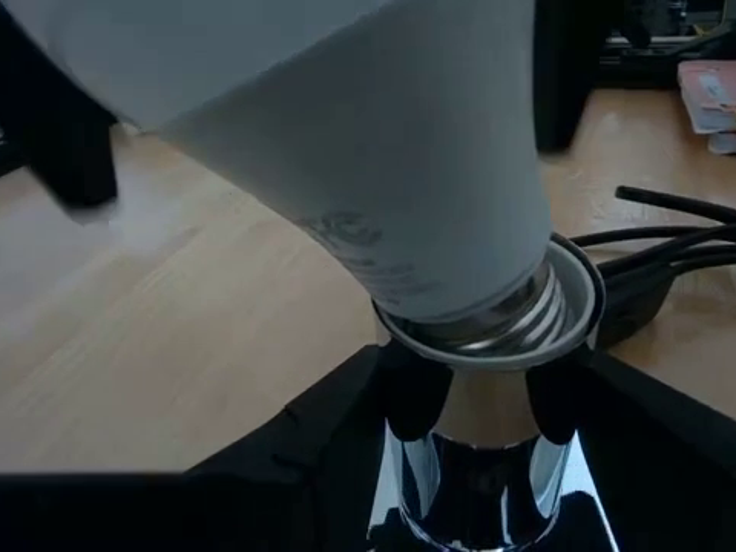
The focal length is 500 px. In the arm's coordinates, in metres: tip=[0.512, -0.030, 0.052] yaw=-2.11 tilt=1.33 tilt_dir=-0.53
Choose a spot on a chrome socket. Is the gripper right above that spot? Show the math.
Chrome socket: at (473, 469)
Going straight down, the gripper lands at: (475, 500)
Error right in the image ≈ -0.002 m
Error up in the image ≈ -0.020 m (measured in the arm's xy plane; from this camera angle, the point appears above the landing spot)
Image right, in the arm's axes = (cos(yaw), sin(yaw)) = (cos(-2.11), sin(-2.11)) = (-0.513, -0.858)
Image up, in the arm's axes = (-sin(yaw), cos(yaw)) = (0.858, -0.513)
Move = error right × image right + error up × image up = -0.002 × (-0.513, -0.858) + (-0.020) × (0.858, -0.513) = (-0.016, 0.012) m
Target = tip + move = (0.512, -0.030) + (-0.016, 0.012) = (0.496, -0.018) m
Length of the move = √((-0.016)² + 0.012²) = 0.02000 m
Lined up (within 0.02 m)? 0.02000 ≥ 0.02, so no
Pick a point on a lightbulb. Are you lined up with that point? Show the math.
Lightbulb: at (351, 154)
Going straight down, the gripper lands at: (475, 500)
Error right in the image ≈ -0.016 m
Error up in the image ≈ -0.028 m (measured in the arm's xy plane; from this camera angle, the point appears above the landing spot)
Image right, in the arm's axes = (cos(yaw), sin(yaw)) = (cos(-2.11), sin(-2.11)) = (-0.513, -0.858)
Image up, in the arm's axes = (-sin(yaw), cos(yaw)) = (0.858, -0.513)
Move = error right × image right + error up × image up = -0.016 × (-0.513, -0.858) + (-0.028) × (0.858, -0.513) = (-0.016, 0.028) m
Target = tip + move = (0.512, -0.030) + (-0.016, 0.028) = (0.496, -0.002) m
Length of the move = √((-0.016)² + 0.028²) = 0.032 m
Lined up (within 0.02 m)? 0.032 ≥ 0.02, so no
